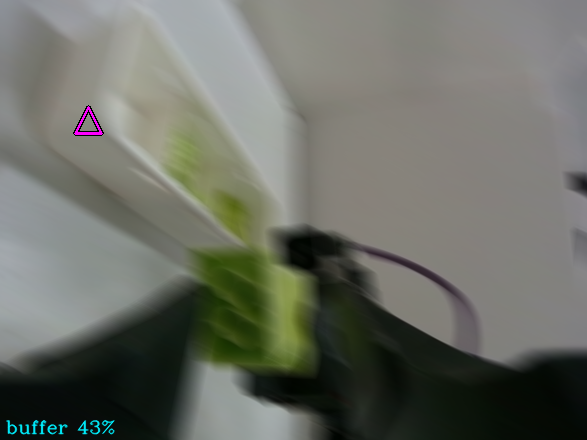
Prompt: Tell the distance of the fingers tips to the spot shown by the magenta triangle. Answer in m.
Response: 0.145 m

